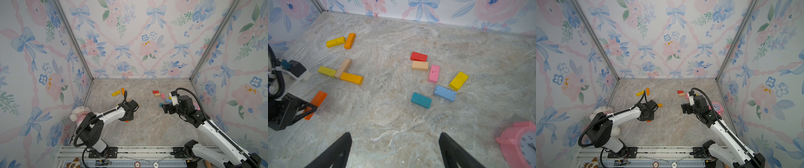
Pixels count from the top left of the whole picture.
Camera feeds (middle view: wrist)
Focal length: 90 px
What's the vertical misalignment between the gripper heading and the red brick at (419, 56), seen in the wrist cam (cm)? Tell me briefly. -> 1.3 cm up in the wrist view.
56 cm forward along the gripper axis — would that still leave it short of the red brick at (419, 56)? -> No
What direction, left or right, puts the gripper in line with the red brick at (419, 56)? Tell me briefly. -> Right, as far as I can tell.
